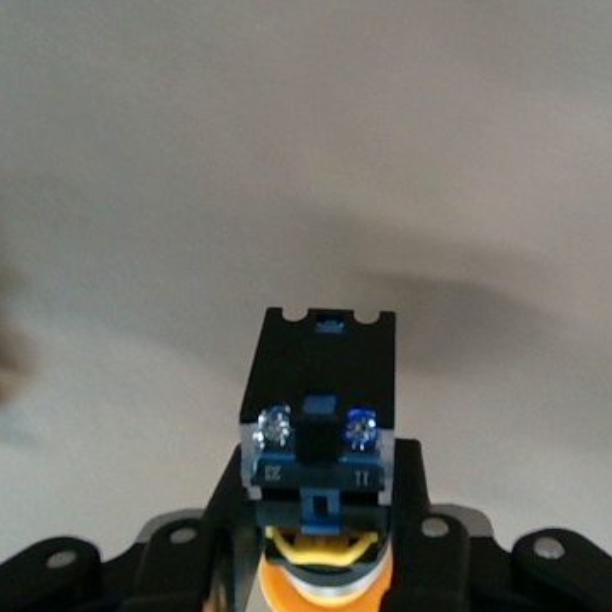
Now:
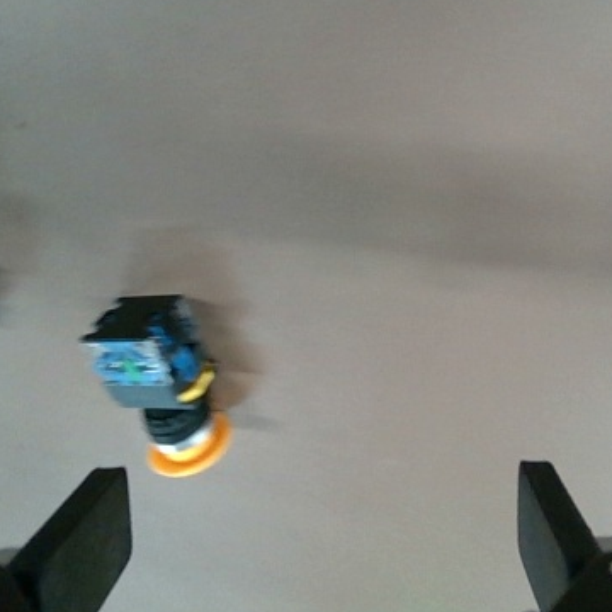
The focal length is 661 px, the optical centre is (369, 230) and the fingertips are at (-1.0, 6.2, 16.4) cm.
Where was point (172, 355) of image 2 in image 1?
out of view
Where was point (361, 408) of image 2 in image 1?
[154, 437]
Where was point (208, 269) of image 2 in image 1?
out of view
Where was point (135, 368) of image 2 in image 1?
out of view
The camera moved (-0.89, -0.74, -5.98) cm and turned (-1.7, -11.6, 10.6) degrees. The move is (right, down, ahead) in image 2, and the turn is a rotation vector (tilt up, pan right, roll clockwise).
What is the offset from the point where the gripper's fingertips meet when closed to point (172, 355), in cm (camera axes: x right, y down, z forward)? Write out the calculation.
In image 1: out of view, so can't triangulate
Depth by eye ≈ 26.7 cm
Right of the camera = (x − centre x) × depth ÷ focal length = (172 − 369) × 26.7 ÷ 661 = -8.0 cm
Down from the camera = (y − centre y) × depth ÷ focal length = (355 − 230) × 26.7 ÷ 661 = 5.0 cm
From the fingertips = (right, down, depth) − fingertips = (-8.0, 5.0, 26.7) − (-1.0, 6.2, 16.4) = (-7.0, -1.2, 10.3) cm
Between the fingers? no
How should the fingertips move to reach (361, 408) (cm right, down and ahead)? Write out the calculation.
In image 1: (154, 437)
Lens distortion: small
With the camera's turn undone = (154, 437) rotated by (1.7, 11.6, -10.6) degrees = (333, 431)
Disparity in x = 333 − 361 = -28 px
Pixels from centre = 333 − 369 = -36 px
Depth = (focal length × move right − pixels from centre × move ahead) ÷ disparity = (661 × (-0.89) − (-36) × (-5.98)) ÷ (-28) = (-588.29 − 215.28) ÷ (-28) = -803.57 ÷ (-28) = 28.7 cm
Right of the camera = (x − centre x) × depth ÷ focal length = (361 − 369) × 28.7 ÷ 661 = -0.3 cm
Down from the camera = (y − centre y) × depth ÷ focal length = (408 − 230) × 28.7 ÷ 661 = 7.7 cm
From the fingertips = (right, down, depth) − fingertips = (-0.3, 7.7, 28.7) − (-1.0, 6.2, 16.4) = (0.7, 1.5, 12.3) cm
Between the fingers? no
